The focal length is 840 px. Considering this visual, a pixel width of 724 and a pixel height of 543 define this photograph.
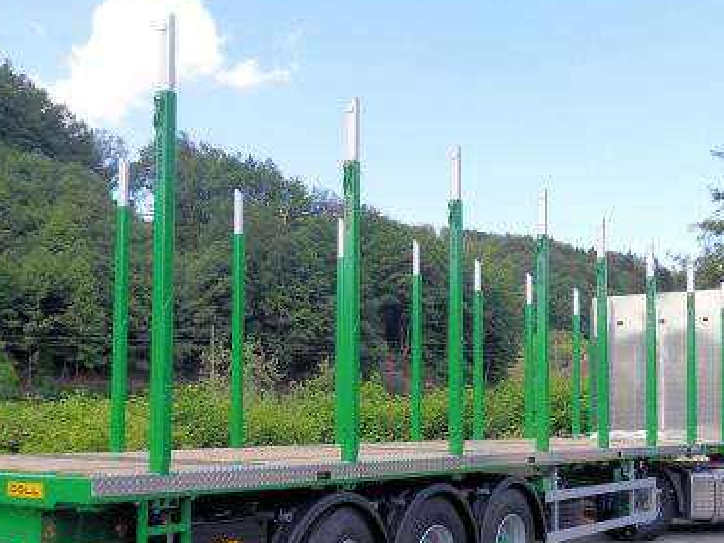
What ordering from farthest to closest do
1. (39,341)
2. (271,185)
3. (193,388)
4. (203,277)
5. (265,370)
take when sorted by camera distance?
(271,185) → (39,341) → (203,277) → (265,370) → (193,388)

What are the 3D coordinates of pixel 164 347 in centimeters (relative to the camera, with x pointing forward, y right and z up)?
(428, -101, -39)

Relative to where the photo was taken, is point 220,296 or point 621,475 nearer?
point 621,475

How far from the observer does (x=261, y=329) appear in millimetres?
52004

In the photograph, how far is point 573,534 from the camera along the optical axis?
812cm

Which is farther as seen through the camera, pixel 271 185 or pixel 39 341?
pixel 271 185

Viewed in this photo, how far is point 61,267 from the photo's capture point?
58.3 m

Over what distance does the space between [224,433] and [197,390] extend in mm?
986

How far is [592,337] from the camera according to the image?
9.19m

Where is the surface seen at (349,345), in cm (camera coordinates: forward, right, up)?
(571, -9, -50)

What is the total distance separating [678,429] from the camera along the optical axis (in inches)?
463

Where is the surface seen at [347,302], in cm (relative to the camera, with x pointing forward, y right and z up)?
(585, -10, -22)

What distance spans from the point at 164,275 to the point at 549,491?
4971 mm

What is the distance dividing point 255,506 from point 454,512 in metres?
2.14

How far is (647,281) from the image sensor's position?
10.7 metres

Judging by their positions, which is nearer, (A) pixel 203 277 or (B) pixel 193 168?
(A) pixel 203 277

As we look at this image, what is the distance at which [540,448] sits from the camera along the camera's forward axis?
26.3ft

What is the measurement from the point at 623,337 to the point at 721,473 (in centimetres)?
227

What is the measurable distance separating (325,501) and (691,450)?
267 inches

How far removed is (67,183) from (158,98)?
73.0 meters

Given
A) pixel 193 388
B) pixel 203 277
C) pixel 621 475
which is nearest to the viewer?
pixel 621 475

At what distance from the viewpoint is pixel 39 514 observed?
404 centimetres

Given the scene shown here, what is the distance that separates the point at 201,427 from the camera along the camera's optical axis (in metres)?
13.0
